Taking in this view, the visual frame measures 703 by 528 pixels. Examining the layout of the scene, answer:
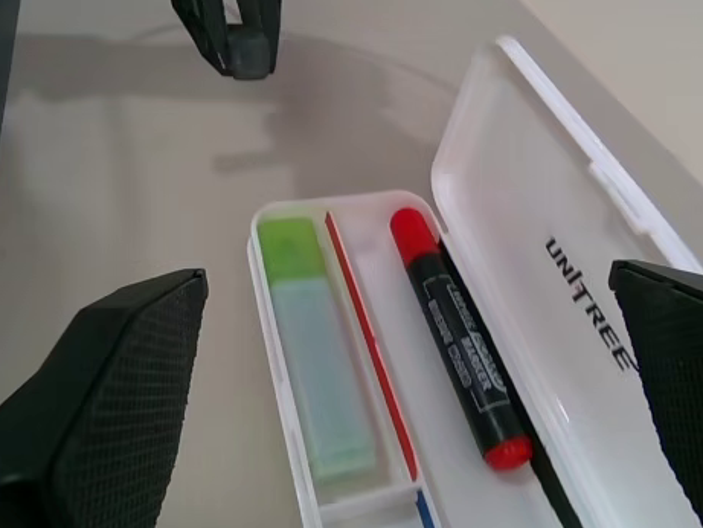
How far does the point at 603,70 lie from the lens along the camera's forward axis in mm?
435

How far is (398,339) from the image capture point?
259 millimetres

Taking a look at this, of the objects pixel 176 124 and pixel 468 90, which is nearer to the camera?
pixel 468 90

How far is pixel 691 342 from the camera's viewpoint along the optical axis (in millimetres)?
79

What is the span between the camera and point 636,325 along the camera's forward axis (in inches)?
3.72

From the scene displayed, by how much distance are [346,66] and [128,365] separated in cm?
35.1

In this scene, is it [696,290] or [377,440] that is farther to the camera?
[377,440]

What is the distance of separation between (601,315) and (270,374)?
0.129 metres

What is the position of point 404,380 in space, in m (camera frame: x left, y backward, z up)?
(-0.022, -0.247, -0.047)

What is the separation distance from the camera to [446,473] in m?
0.223

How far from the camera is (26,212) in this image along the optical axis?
0.930ft

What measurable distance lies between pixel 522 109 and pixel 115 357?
19.2 cm

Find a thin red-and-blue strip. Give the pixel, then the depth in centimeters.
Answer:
(371, 338), 24.4 centimeters

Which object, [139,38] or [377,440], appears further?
[139,38]

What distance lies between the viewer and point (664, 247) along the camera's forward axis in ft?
0.545

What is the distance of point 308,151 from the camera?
1.094 feet

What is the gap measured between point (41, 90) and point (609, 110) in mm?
357

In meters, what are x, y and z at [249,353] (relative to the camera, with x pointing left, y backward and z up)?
(0.042, -0.254, -0.037)
